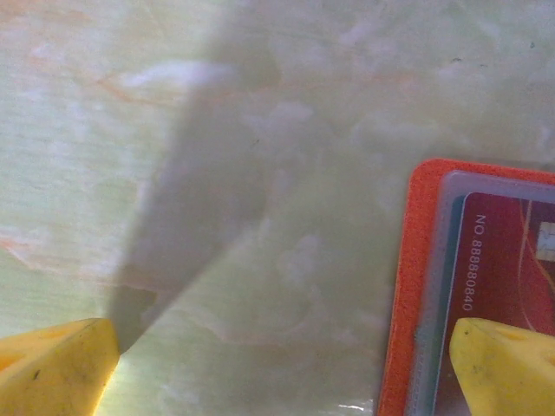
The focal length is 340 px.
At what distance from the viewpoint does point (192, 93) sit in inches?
3.74

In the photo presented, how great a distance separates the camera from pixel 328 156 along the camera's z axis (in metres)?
0.099

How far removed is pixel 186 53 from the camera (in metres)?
0.095

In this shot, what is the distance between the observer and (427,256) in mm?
99

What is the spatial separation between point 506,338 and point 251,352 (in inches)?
2.51

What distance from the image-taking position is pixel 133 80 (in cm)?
9.4

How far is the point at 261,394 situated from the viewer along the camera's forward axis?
0.098 meters

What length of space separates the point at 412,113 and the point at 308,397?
0.089 m

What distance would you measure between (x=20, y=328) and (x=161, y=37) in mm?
89

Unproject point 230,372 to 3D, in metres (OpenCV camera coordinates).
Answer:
(-0.014, 0.047, 0.097)

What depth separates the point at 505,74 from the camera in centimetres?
10.3

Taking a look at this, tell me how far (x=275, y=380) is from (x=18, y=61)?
114mm

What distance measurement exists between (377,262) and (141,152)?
74 mm

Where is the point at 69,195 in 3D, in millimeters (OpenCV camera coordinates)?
(-57, -3, 93)

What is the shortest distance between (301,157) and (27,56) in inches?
3.12

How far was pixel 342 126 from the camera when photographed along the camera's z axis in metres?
0.099

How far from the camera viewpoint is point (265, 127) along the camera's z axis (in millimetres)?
97

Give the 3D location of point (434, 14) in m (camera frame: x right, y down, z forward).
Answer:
(0.047, -0.058, 0.101)
